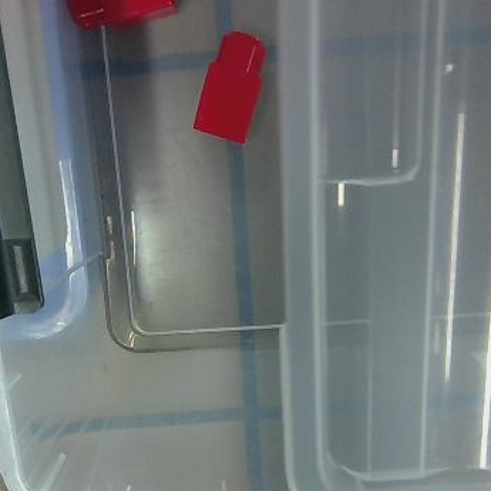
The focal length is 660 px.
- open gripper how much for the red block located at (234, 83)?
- 1.2 inches
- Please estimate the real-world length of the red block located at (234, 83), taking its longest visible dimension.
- 2.3 inches
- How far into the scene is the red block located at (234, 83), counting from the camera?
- 14.4 inches
